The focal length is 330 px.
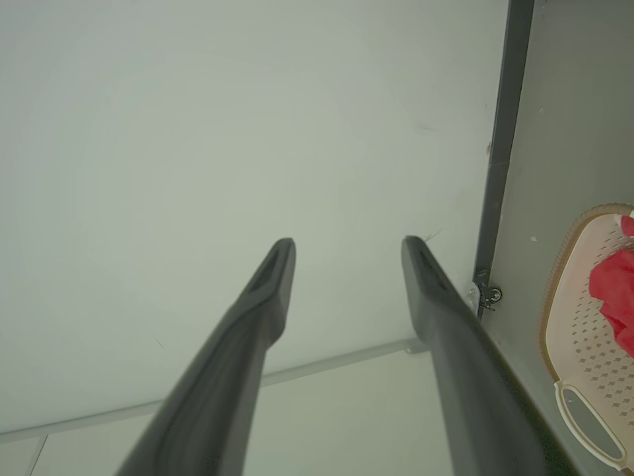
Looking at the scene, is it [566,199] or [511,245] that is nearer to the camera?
[566,199]

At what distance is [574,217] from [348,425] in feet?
2.119

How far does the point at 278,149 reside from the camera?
1.838 feet

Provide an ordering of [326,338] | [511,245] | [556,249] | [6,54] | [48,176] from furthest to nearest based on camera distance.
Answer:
1. [326,338]
2. [511,245]
3. [556,249]
4. [48,176]
5. [6,54]

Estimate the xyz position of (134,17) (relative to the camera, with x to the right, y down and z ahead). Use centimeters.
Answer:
(-23.8, -28.8, 42.5)

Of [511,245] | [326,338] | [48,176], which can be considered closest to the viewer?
[48,176]

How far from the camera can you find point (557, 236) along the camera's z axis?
570 mm

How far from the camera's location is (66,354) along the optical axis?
743mm

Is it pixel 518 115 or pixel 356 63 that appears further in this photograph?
pixel 518 115

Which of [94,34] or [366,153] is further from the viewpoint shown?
[366,153]

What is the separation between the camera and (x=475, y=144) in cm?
62.3

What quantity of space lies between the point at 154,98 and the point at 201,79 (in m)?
0.076

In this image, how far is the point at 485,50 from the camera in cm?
52.7

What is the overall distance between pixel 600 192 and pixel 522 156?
0.579 ft

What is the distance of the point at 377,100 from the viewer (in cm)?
54.2

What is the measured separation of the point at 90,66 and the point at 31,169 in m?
0.195

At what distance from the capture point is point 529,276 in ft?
2.209

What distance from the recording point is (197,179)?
56.8 cm

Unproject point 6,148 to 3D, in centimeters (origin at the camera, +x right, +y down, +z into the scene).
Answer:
(-46.2, -13.3, 48.7)

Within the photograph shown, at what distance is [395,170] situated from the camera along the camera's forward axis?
622 mm

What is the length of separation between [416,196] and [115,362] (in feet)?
2.578

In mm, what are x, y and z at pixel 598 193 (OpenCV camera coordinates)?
(427, -68, 470)

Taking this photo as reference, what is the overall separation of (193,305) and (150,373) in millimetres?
257
